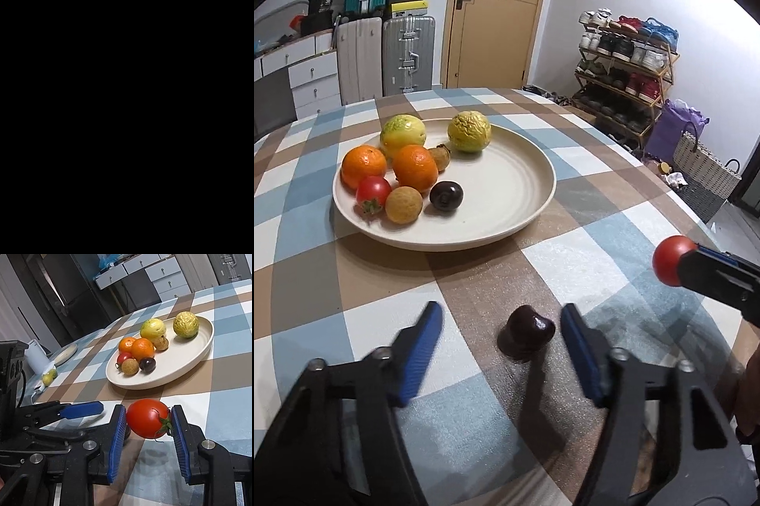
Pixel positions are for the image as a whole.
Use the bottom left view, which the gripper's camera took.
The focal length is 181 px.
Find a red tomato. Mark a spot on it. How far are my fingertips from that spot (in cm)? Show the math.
Where the fingertips would meet: at (149, 416), depth ≈ 12.9 cm
Red tomato: at (148, 422), depth ≈ 11.5 cm
Ahead = object depth − fingertip depth = 11.5 − 12.9 = -1.4 cm
Right of the fingertips ≈ -0.1 cm
Down from the fingertips ≈ 0.0 cm
Distance = √(ahead² + right² + down²) = √((-1.4)² + (-0.1)² + 0.0²) = 1.4 cm
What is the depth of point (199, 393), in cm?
21.9
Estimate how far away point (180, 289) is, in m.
1.919
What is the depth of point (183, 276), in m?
1.799
